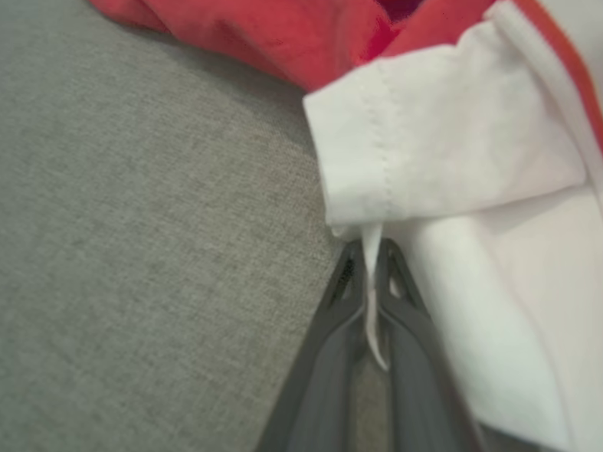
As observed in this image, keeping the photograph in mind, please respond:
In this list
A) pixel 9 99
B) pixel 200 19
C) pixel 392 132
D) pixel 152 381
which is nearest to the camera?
pixel 392 132

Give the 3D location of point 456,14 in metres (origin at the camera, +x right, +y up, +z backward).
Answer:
(0.035, 0.048, -0.079)

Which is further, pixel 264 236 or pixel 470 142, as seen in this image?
pixel 264 236

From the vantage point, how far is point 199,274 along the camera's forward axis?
0.361 feet

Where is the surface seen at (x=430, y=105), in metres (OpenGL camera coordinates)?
(0.027, 0.025, -0.075)

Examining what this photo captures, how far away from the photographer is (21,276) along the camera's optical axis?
0.402 feet

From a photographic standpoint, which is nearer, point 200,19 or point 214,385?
point 214,385

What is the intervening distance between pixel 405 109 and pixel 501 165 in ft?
0.084

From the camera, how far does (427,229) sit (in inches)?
3.27

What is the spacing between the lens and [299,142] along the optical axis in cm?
12.8

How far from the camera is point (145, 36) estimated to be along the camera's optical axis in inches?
6.93

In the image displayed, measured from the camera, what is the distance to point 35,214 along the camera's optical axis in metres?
0.133

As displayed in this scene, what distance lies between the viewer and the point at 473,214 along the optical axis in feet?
0.272

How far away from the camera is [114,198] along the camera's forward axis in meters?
0.130

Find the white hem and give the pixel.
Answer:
(368,306)

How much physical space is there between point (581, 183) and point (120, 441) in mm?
129

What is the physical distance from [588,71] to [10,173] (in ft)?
0.586

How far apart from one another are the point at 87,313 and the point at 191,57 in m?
0.107
